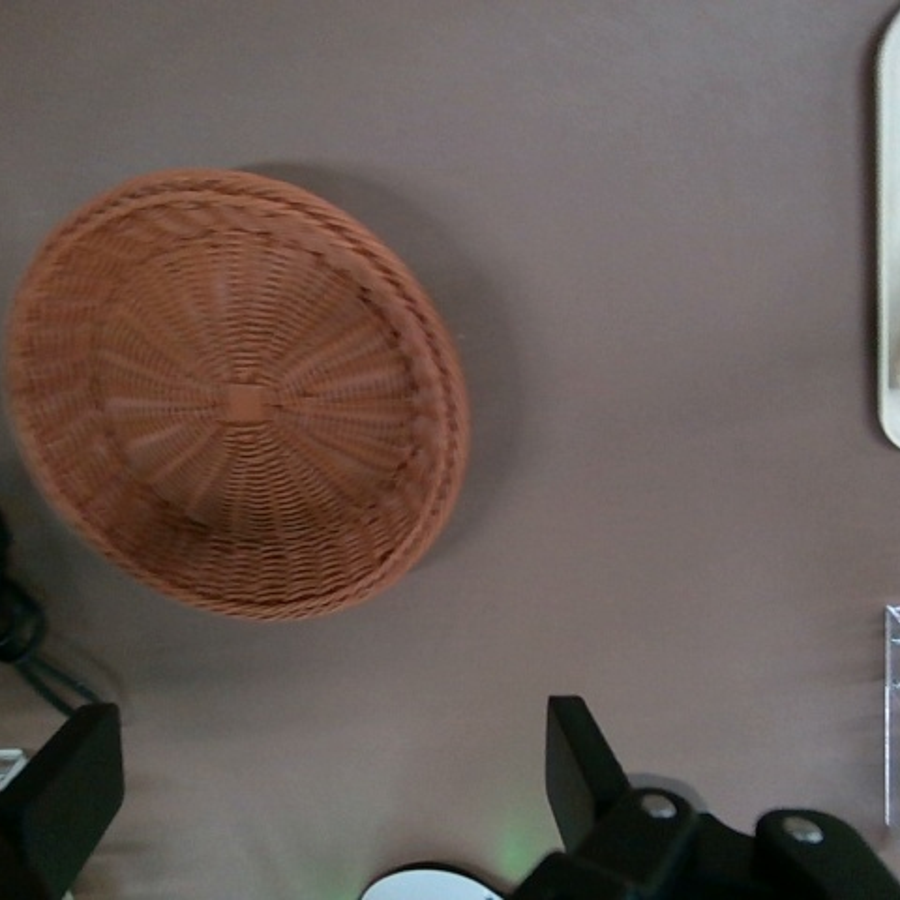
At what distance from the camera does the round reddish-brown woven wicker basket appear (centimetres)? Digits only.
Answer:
48
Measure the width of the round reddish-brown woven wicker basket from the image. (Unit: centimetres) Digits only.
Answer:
29
